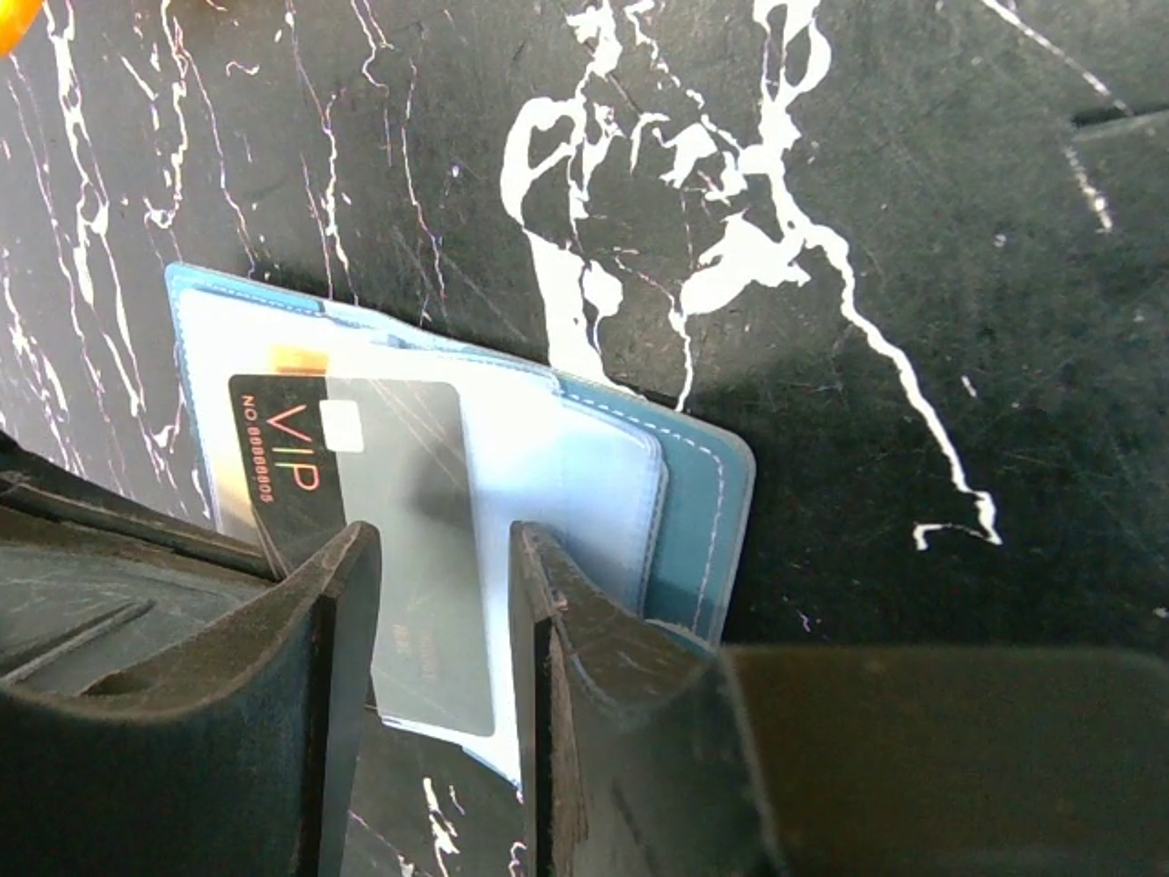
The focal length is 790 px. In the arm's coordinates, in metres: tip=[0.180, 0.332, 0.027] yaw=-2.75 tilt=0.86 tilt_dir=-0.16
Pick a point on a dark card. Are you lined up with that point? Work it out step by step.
Dark card: at (347, 439)
Spot straight below the gripper: (473, 522)
Offset right in the image ≈ -0.028 m
Offset up in the image ≈ 0.011 m
Image right, in the arm's axes = (cos(yaw), sin(yaw)) = (cos(-2.75), sin(-2.75)) = (-0.924, -0.382)
Image up, in the arm's axes = (-sin(yaw), cos(yaw)) = (0.382, -0.924)
Move = offset right * image right + offset up * image up = -0.028 * (-0.924, -0.382) + 0.011 * (0.382, -0.924) = (0.030, 0.001) m
Goal = tip + move = (0.180, 0.332) + (0.030, 0.001) = (0.210, 0.333) m
Length of the move = sqrt(0.030^2 + 0.001^2) = 0.030 m
Lined up (within 0.02 m)? 0.030 >= 0.02, so no
